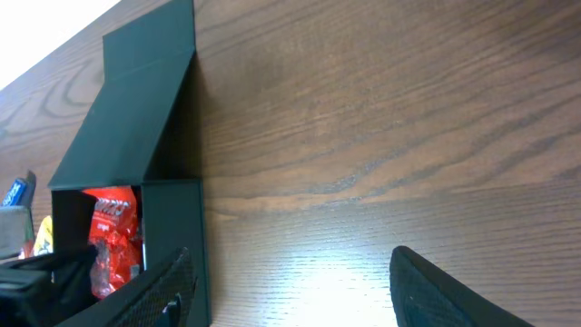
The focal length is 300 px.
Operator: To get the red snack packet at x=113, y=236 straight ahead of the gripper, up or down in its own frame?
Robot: down
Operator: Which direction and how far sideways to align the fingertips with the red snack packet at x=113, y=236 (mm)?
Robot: left by 200
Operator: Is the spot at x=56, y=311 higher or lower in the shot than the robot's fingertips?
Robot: lower
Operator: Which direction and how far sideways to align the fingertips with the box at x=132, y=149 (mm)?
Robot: left by 176
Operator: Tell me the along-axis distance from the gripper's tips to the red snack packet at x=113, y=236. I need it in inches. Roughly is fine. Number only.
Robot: 8
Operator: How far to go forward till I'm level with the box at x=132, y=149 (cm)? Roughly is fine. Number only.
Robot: 23
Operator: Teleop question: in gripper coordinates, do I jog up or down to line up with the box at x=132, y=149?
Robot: down
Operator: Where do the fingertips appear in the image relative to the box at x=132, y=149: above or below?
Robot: below
